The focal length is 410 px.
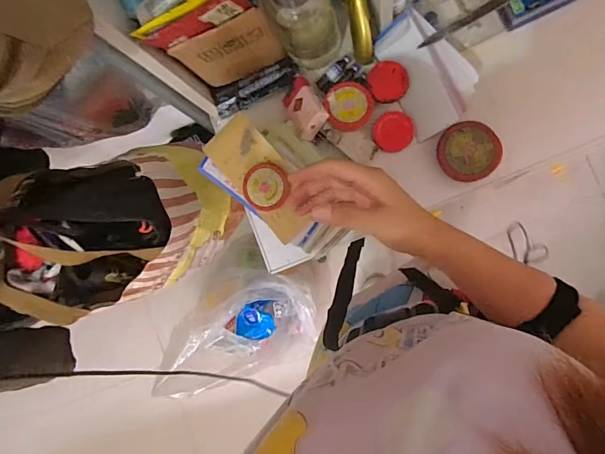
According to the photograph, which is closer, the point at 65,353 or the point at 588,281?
the point at 65,353

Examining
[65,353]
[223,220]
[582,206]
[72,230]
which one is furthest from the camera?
[582,206]

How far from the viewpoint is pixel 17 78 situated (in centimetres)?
33.5

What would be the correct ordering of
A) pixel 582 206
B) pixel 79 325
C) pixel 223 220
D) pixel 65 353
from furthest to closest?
pixel 79 325
pixel 582 206
pixel 65 353
pixel 223 220

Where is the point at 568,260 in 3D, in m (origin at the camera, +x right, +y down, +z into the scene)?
(0.813, 0.103, 1.213)

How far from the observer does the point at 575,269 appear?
47.75 inches

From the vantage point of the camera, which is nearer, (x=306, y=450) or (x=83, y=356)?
(x=306, y=450)

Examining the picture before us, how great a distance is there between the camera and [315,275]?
136.6 centimetres

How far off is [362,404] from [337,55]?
57.7 centimetres

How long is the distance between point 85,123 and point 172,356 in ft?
2.290

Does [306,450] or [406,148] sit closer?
[306,450]

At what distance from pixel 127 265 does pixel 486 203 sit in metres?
1.071

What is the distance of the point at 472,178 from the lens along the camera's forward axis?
58.3cm

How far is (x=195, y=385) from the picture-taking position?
3.849 ft

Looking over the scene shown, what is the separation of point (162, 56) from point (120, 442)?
3.069ft

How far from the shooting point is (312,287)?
1362 mm

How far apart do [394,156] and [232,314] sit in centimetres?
71.5

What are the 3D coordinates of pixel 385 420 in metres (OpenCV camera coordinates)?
(0.044, 0.102, 0.214)

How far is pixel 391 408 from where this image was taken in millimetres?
220

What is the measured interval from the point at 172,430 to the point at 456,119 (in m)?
1.061

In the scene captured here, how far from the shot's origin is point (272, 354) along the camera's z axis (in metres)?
1.204

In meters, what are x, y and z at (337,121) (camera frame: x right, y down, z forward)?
(0.053, -0.157, 0.617)

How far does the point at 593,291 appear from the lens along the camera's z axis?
121.5cm
